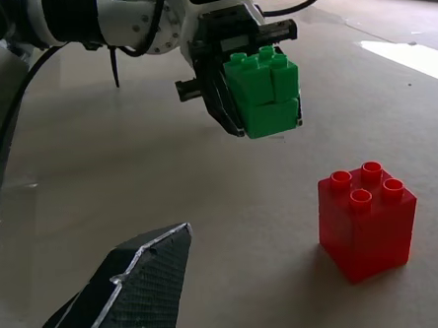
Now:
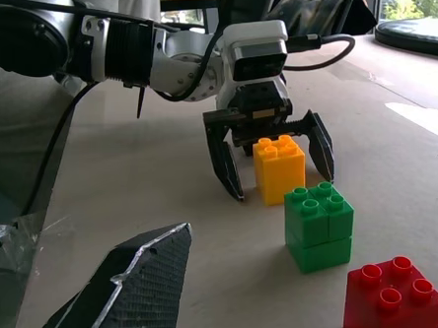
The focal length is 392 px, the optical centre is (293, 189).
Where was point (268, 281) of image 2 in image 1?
[242, 210]
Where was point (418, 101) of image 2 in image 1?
[387, 38]
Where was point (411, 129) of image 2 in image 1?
[381, 63]
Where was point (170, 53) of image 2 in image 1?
out of view
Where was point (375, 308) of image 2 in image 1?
[347, 211]
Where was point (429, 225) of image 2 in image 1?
[402, 146]
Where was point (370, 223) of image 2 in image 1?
[343, 149]
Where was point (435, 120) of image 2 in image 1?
[404, 53]
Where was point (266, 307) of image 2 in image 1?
[241, 233]
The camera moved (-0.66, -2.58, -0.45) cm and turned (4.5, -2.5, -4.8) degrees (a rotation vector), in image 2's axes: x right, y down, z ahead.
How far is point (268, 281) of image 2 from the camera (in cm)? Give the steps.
Same point in image 1: (242, 210)
Lens distortion: small
With the camera's turn undone = (242, 210) rotated by (-4.5, 2.5, 4.8) degrees = (256, 237)
Disparity in y = 237 − 281 = -44 px
Pixels from centre = 237 − 189 = 48 px
Depth = (focal length × move down − pixels from centre × move ahead) / disparity = (392 × (-2.58) − 48 × (-0.45)) / (-44) = (-1011.36 − (-21.6)) / (-44) = -989.76 / (-44) = 22.5 cm
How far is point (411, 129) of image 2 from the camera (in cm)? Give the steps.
Same point in image 1: (381, 63)
Lens distortion: small
With the camera's turn undone = (381, 63) rotated by (-4.5, 2.5, 4.8) degrees = (406, 103)
Disparity in y = 103 − 129 = -26 px
Pixels from centre = 103 − 189 = -86 px
Depth = (focal length × move down − pixels from centre × move ahead) / disparity = (392 × (-2.58) − (-86) × (-0.45)) / (-26) = (-1011.36 − 38.7) / (-26) = -1050.06 / (-26) = 40.4 cm
